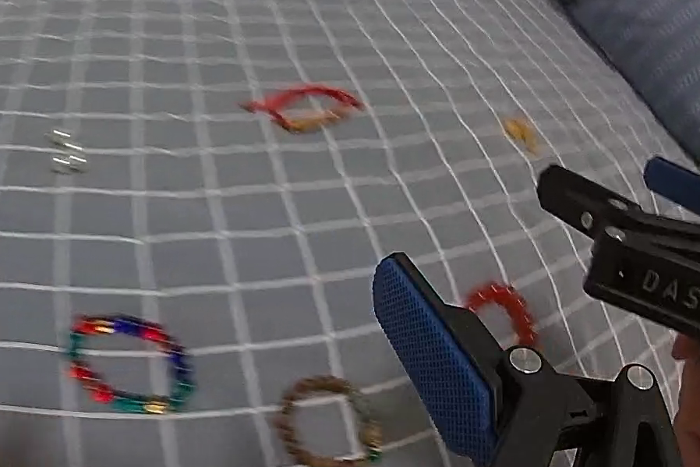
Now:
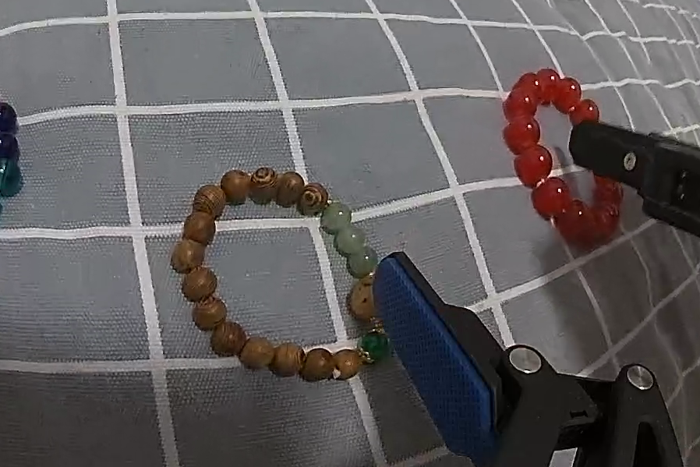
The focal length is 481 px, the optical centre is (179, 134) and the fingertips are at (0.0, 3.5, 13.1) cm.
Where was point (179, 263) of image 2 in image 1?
[276, 423]
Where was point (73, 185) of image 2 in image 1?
[220, 389]
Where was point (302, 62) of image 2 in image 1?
[339, 309]
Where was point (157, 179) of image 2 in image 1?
[264, 383]
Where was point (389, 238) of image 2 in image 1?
[381, 403]
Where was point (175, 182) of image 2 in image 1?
[273, 384]
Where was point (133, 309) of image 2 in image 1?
[256, 446]
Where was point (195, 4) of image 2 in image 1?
[277, 273]
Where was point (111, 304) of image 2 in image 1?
[244, 445]
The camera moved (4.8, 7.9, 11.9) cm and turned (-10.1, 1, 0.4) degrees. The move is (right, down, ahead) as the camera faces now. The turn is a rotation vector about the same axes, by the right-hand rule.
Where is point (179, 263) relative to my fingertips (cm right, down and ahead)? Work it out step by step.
Match in image 1: (276, 423)
Lens distortion: too large to triangulate
Estimated depth ~ 11.8 cm
Right of the camera = (x - centre x) * depth / focal length = (179 - 179) * 11.8 / 481 = 0.0 cm
Down from the camera = (y - centre y) * depth / focal length = (263 - 134) * 11.8 / 481 = 3.2 cm
From the fingertips = (right, down, depth) - fingertips = (0.0, 3.2, 11.8) - (0.0, 3.5, 13.1) = (0.0, -0.3, -1.3) cm
Between the fingers? yes
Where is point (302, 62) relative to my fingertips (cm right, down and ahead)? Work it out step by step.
Match in image 1: (339, 309)
Lens distortion: too large to triangulate
Estimated depth ~ 15.4 cm
Right of the camera ~ 4.1 cm
Down from the camera ~ -2.4 cm
From the fingertips = (right, down, depth) - fingertips = (4.1, -2.4, 15.4) - (0.0, 3.5, 13.1) = (4.1, -5.9, 2.3) cm
Between the fingers? no
